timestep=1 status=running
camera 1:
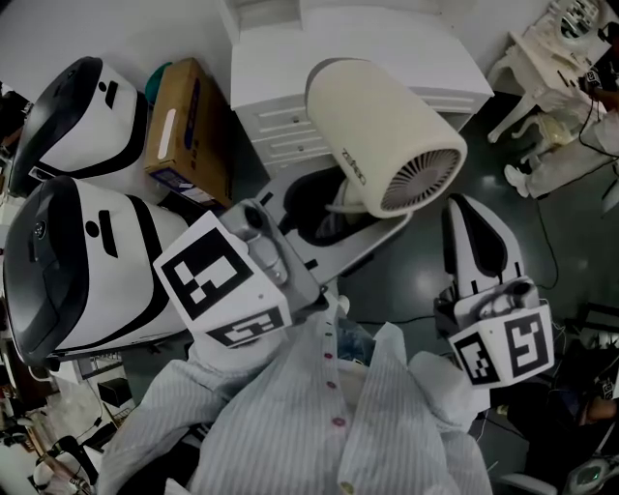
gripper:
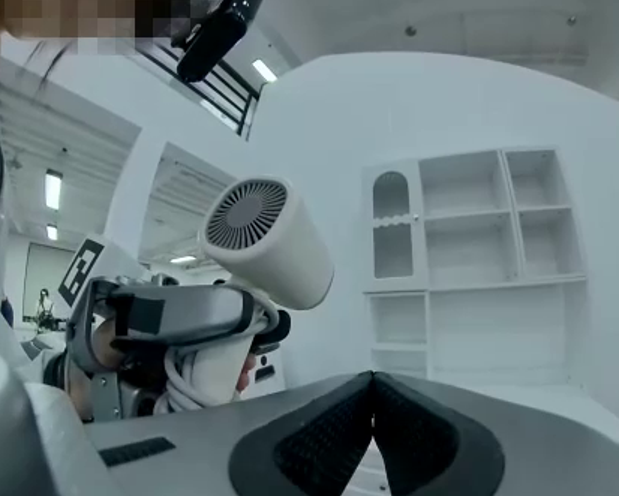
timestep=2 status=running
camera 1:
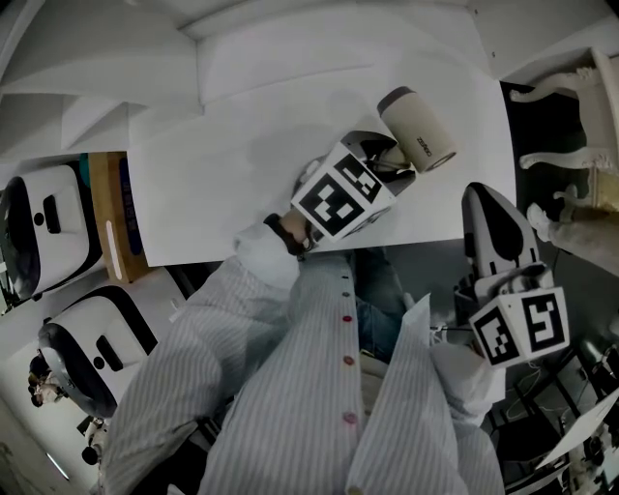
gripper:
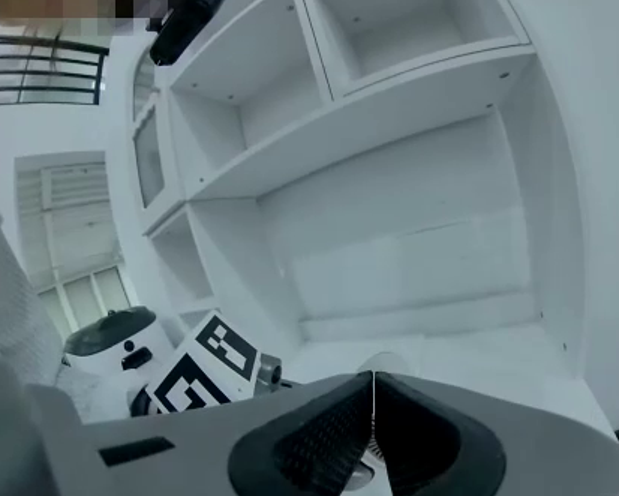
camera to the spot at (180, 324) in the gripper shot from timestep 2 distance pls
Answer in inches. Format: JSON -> {"result_in": 28.3}
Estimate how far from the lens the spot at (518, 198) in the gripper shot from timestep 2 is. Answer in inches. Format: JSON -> {"result_in": 14.0}
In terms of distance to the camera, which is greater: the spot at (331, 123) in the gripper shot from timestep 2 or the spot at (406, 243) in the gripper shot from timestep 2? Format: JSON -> {"result": "spot at (406, 243) in the gripper shot from timestep 2"}
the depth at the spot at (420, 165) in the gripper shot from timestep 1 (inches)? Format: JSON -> {"result_in": 40.3}
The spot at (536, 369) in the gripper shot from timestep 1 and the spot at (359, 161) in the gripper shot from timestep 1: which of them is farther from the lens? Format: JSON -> {"result": "spot at (359, 161) in the gripper shot from timestep 1"}
